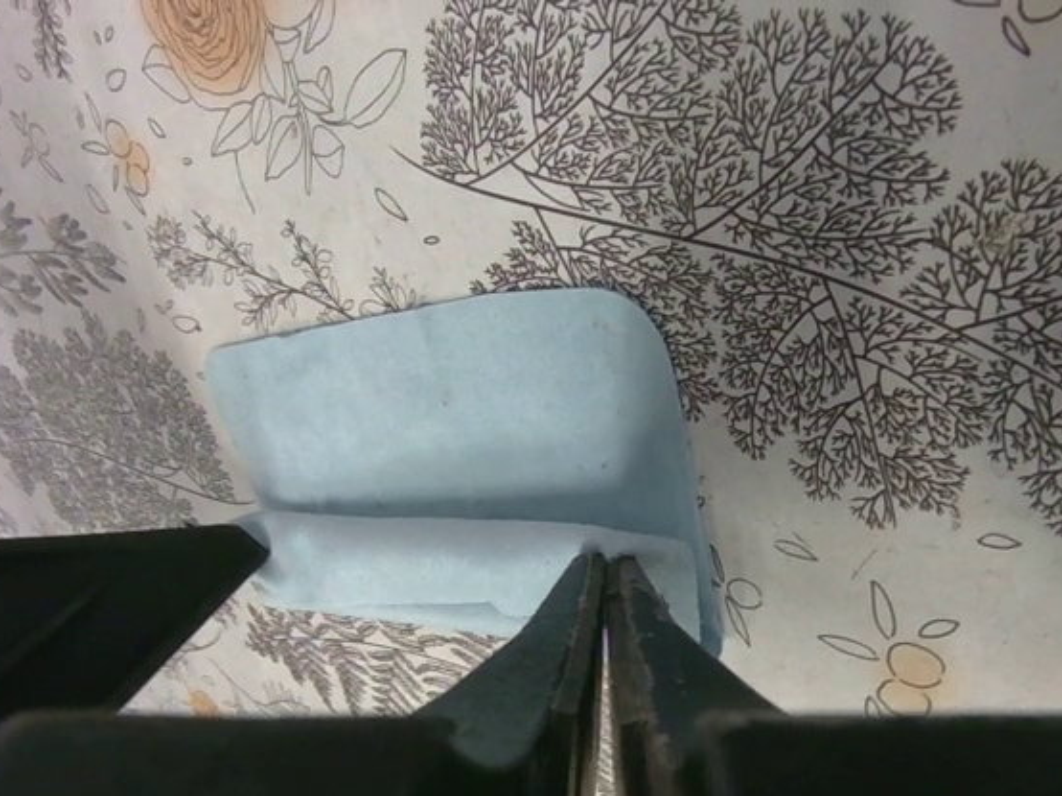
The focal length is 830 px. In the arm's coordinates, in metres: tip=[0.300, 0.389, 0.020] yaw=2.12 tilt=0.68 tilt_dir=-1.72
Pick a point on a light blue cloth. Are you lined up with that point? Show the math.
Light blue cloth: at (480, 411)
Going straight down, the gripper lands at: (644, 538)
Gap right in the picture ≈ -0.038 m
Gap up in the picture ≈ 0.019 m
Picture right, in the arm's axes = (cos(yaw), sin(yaw)) = (cos(2.12), sin(2.12)) = (-0.522, 0.853)
Picture up, in the arm's axes = (-sin(yaw), cos(yaw)) = (-0.853, -0.522)
Move = gap right × picture right + gap up × picture up = -0.038 × (-0.522, 0.853) + 0.019 × (-0.853, -0.522) = (0.004, -0.042) m
Target = tip + move = (0.300, 0.389) + (0.004, -0.042) = (0.304, 0.347) m
Distance to move = √(0.004² + (-0.042)²) = 0.042 m
Lined up (within 0.02 m)? 0.042 ≥ 0.02, so no
